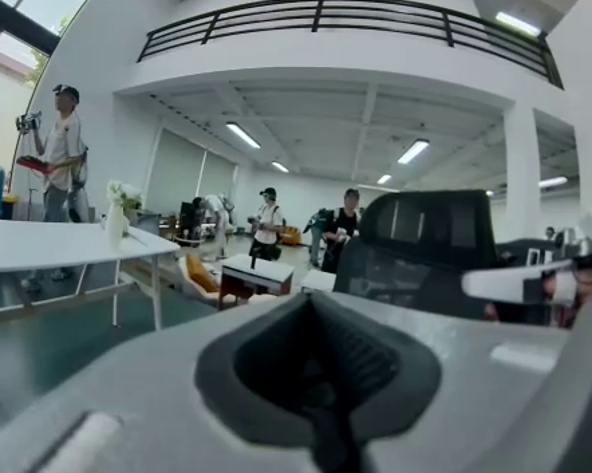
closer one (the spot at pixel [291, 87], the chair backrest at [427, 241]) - the chair backrest at [427, 241]
